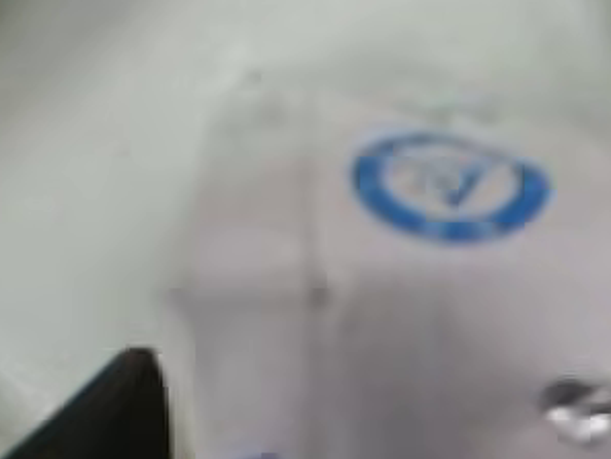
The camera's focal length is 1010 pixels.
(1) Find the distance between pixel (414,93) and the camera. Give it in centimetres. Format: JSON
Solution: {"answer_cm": 19.0}
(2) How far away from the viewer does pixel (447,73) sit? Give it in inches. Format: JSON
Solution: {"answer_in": 7.4}
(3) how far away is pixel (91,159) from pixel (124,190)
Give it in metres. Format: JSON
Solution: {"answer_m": 0.009}
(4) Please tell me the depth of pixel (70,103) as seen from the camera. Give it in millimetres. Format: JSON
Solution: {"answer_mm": 200}
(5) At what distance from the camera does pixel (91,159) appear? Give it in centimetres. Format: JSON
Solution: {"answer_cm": 20.2}
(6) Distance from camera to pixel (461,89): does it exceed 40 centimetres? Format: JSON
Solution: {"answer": false}
